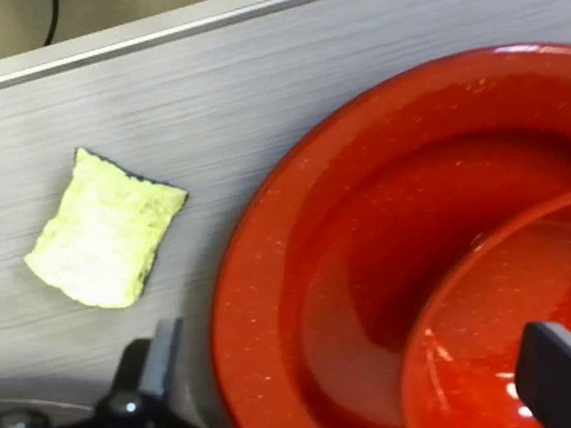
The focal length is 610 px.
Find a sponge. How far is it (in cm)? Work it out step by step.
Pixel: (105, 238)
Endpoints: (56, 211), (154, 257)
Apparent size = sqrt((154 - 56)^2 + (257 - 211)^2) = 108 px
Real size: about 4.9 cm
Distance from the camera = focal length * real size / apparent size = 610 * 4.9 / 108 = 27.7 cm
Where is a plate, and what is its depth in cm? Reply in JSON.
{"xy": [341, 280], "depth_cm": 30.1}
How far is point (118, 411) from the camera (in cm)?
11.3
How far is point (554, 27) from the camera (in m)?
0.26
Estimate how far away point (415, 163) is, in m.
0.28
